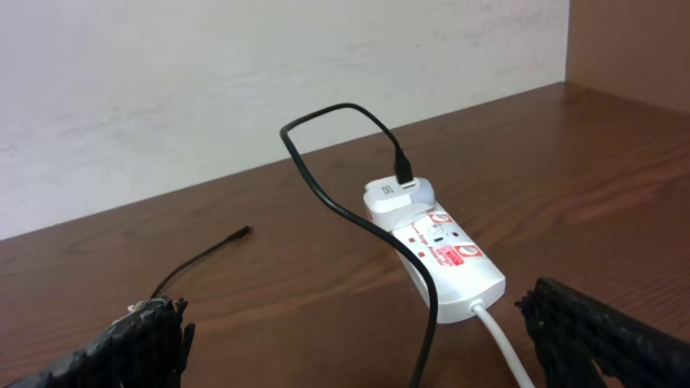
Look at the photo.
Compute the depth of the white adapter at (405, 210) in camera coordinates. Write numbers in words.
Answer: Three hundred forty-four millimetres
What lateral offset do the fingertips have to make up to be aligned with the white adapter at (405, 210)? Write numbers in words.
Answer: Right sixty-one millimetres
